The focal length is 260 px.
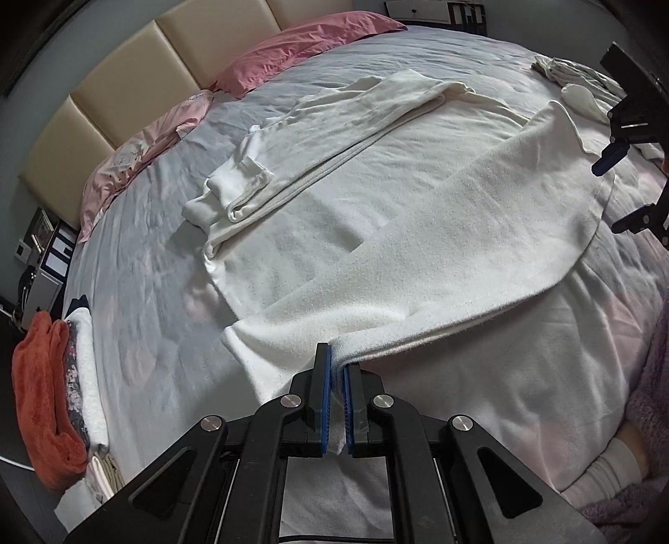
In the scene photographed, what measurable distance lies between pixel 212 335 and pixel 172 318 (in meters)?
0.079

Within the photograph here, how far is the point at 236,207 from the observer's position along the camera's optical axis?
28.1 cm

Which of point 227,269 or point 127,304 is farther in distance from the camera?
point 127,304

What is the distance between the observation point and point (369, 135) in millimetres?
277

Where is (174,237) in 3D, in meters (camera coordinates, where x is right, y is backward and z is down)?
(-0.247, -0.336, -0.070)

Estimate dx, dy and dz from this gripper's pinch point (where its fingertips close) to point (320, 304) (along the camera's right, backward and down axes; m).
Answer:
(-0.009, -0.030, -0.021)

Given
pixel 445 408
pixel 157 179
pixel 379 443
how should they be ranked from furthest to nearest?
pixel 157 179 > pixel 445 408 > pixel 379 443

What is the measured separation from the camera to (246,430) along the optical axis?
0.209 feet

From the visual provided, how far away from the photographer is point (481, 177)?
18.9 cm

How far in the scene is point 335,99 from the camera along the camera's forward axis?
1.192ft

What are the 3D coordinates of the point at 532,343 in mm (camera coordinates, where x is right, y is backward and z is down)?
(144, -143, 44)

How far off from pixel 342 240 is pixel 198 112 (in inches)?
30.61

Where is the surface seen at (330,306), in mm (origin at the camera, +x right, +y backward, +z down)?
(-3, -160, 15)

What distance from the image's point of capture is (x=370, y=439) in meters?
0.063

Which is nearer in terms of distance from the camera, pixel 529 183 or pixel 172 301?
pixel 529 183

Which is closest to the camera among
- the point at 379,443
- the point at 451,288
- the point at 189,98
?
the point at 379,443

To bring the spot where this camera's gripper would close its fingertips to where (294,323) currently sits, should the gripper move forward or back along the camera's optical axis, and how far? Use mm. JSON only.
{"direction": "forward", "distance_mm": 25}

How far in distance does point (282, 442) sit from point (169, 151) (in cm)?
83.4

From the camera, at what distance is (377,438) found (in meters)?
0.063

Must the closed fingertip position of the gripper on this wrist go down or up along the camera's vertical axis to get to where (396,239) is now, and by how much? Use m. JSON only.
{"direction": "up", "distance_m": 0.066}

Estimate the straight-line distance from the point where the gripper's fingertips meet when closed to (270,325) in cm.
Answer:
4.9

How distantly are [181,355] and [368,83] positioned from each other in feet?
1.642

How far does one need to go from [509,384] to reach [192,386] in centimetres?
27.1

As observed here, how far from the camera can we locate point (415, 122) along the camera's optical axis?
0.277 metres

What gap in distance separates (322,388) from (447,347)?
0.116 m

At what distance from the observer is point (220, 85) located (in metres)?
0.728

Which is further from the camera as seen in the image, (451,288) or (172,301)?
(172,301)
